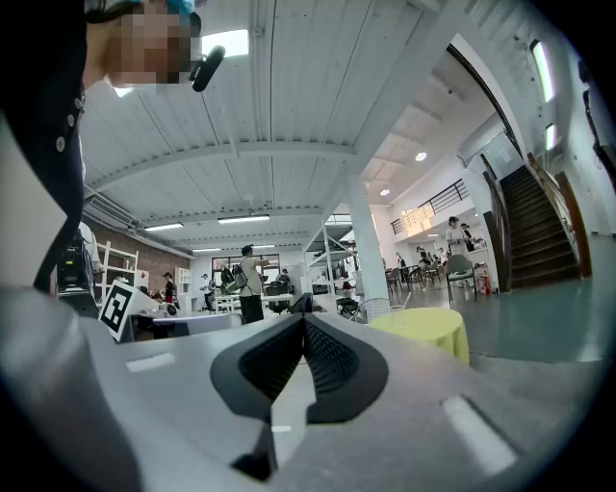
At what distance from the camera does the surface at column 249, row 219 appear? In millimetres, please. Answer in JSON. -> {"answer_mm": 3087}
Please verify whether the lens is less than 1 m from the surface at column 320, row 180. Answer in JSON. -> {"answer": false}
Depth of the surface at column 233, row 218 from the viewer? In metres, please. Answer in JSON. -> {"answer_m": 3.011}
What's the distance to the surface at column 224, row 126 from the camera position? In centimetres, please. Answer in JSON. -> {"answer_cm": 135.8}
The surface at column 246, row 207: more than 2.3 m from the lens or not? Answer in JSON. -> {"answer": true}
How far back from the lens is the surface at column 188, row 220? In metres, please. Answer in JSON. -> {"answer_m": 3.175}
